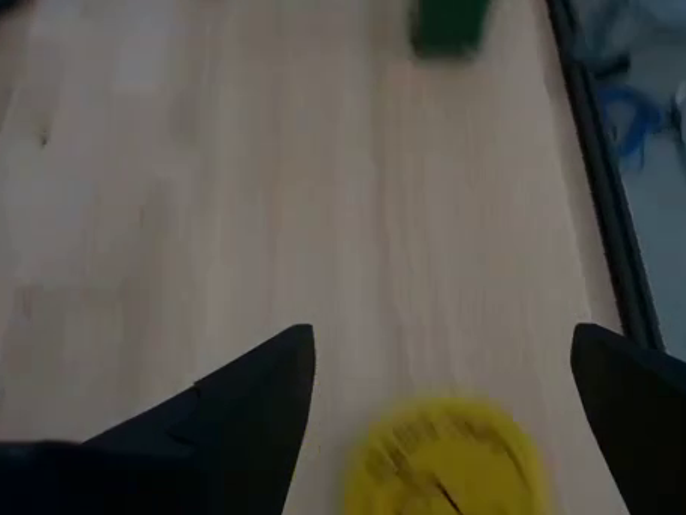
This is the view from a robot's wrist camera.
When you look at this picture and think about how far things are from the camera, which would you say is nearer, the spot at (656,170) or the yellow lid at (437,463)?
the yellow lid at (437,463)
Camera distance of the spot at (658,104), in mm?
approximately 1363 mm
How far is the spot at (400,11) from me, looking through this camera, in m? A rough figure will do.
approximately 0.30 m
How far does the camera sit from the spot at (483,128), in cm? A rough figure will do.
approximately 27 cm
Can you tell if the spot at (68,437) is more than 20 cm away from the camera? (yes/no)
yes
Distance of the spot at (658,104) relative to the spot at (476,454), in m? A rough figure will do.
approximately 1.57 m
